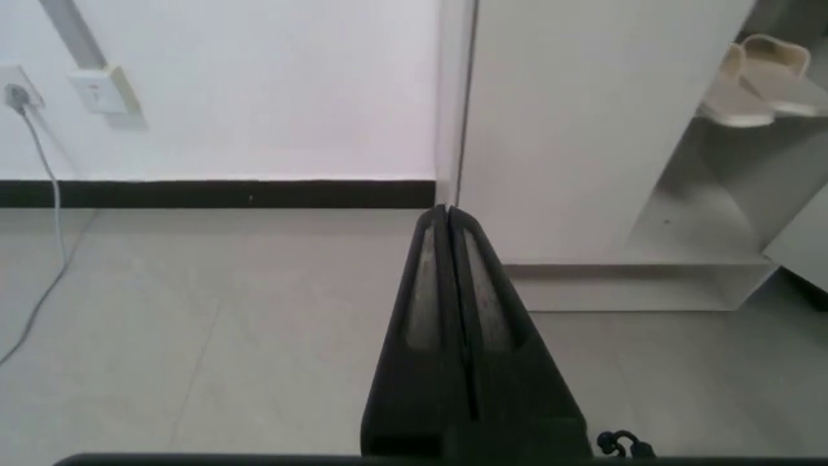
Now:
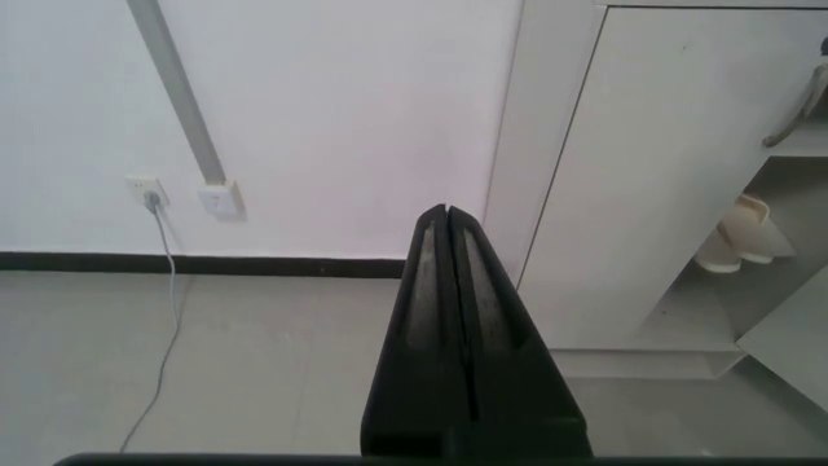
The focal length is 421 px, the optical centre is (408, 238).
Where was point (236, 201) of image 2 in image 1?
[124, 95]
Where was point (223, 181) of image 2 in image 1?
[102, 65]
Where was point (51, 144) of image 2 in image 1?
out of view
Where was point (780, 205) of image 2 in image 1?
[826, 41]
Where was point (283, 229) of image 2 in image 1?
[192, 138]
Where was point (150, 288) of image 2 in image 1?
[40, 223]
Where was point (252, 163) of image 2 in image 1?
[134, 37]
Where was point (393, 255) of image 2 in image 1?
[336, 175]
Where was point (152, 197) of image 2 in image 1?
[15, 92]
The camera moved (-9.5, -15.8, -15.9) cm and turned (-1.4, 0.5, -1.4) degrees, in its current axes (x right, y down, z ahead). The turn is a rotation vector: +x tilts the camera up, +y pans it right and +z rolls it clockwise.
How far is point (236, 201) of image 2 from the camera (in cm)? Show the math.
Match in image 1: (124, 95)
Lens distortion: small
With the camera's turn undone = (124, 95) rotated by (1.4, -0.5, 1.4) degrees = (120, 75)
Parallax in y = 75 - 201 = -126 px
Pixels from centre = 75 - 238 = -163 px
Depth = (focal length · move down - pixels from centre · move ahead) / parallax = (421 · (-15.8) - (-163) · (-15.9)) / (-126) = (-6651.8 - 2591.7) / (-126) = -9243.5 / (-126) = 73.4 cm
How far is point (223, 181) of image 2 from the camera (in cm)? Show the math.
Match in image 1: (102, 65)
Lens distortion: small
With the camera's turn undone = (102, 65) rotated by (1.4, -0.5, 1.4) degrees = (98, 44)
Parallax in y = 44 - 181 = -137 px
Pixels from centre = 44 - 238 = -194 px
Depth = (focal length · move down - pixels from centre · move ahead) / parallax = (421 · (-15.8) - (-194) · (-15.9)) / (-137) = (-6651.8 - 3084.6) / (-137) = -9736.4 / (-137) = 71.1 cm
